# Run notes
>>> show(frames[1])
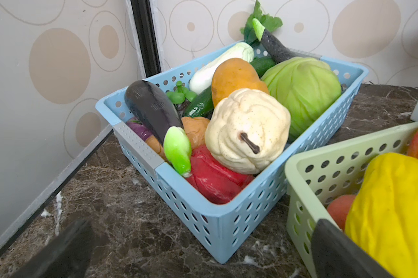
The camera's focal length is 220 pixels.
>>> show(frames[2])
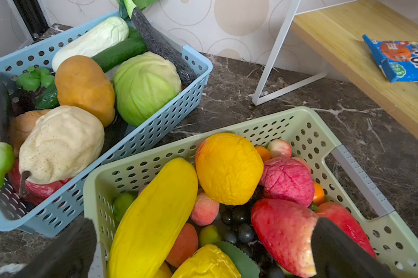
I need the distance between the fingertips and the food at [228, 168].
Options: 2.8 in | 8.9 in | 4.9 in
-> 4.9 in
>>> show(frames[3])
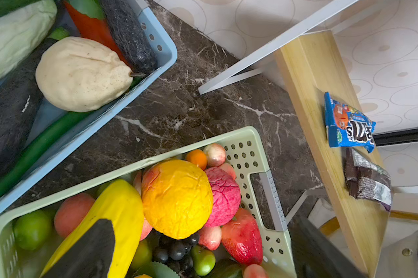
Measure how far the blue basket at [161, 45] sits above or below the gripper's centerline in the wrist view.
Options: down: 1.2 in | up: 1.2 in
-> up: 1.2 in
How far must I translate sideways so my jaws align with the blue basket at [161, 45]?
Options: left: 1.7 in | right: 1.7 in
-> left: 1.7 in
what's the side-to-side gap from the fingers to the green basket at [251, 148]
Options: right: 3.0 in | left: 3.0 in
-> right: 3.0 in
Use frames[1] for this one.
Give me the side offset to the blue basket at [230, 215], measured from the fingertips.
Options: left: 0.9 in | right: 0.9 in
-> right: 0.9 in
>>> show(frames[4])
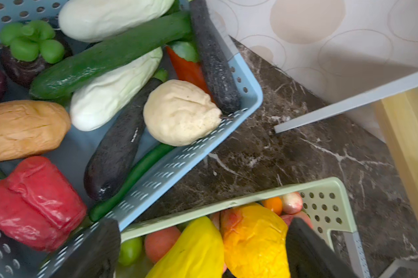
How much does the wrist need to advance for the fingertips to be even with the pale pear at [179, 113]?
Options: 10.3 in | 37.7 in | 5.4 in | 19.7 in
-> 5.4 in
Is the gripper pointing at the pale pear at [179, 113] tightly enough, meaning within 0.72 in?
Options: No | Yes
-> No
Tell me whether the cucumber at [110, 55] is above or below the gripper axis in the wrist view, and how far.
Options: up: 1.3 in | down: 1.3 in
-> up: 1.3 in
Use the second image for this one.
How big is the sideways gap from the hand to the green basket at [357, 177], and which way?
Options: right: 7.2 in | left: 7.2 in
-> right: 7.2 in
